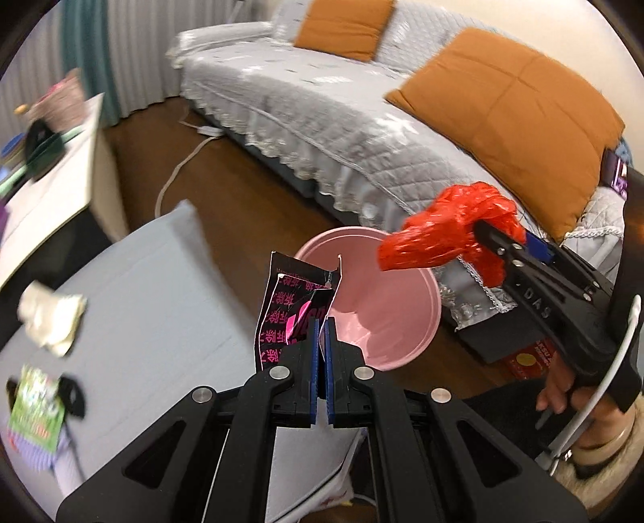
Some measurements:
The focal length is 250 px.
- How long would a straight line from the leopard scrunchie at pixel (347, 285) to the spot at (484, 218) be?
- I'd need a view that shows the leopard scrunchie, and this one doesn't.
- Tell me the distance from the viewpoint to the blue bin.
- I'd need a view that shows the blue bin, and this one doesn't.
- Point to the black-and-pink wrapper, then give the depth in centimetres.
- (296, 310), 12.8 cm
